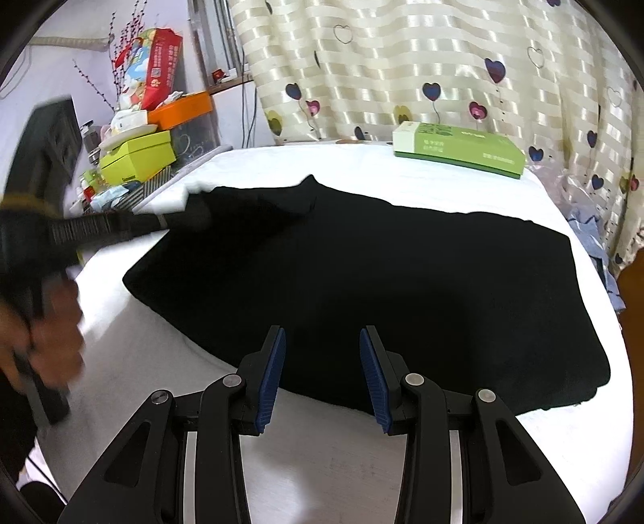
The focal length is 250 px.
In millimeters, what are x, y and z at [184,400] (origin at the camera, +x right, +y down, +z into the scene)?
(-48, 45, 69)

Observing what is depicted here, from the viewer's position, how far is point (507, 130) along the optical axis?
38.5 centimetres

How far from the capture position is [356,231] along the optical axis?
0.725 ft

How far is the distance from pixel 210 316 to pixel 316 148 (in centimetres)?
41.7

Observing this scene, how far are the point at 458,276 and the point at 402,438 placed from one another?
4.59 inches

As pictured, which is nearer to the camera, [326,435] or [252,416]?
[252,416]

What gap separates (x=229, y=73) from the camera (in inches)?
22.65

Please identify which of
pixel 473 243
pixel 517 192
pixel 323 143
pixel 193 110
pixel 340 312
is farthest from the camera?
pixel 193 110

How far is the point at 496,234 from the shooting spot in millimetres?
177

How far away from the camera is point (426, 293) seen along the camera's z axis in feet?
0.515

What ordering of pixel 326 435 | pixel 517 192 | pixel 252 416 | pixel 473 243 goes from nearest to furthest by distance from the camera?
pixel 252 416 < pixel 326 435 < pixel 473 243 < pixel 517 192

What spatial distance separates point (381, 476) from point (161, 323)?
209 mm

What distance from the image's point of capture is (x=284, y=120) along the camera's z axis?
1.682 feet

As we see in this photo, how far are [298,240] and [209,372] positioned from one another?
0.135 metres

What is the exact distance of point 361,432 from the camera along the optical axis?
4.47 inches

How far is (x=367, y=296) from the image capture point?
0.165 m

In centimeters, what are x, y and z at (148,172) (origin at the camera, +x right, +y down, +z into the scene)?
(-46.1, -26.2, 51.0)

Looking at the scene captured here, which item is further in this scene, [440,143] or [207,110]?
[207,110]

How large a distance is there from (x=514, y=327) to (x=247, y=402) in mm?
157

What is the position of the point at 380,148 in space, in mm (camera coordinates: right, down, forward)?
(117, -236, 428)

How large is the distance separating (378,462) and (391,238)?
0.169 m

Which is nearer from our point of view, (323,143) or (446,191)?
(446,191)

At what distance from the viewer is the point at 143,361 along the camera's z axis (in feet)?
0.528
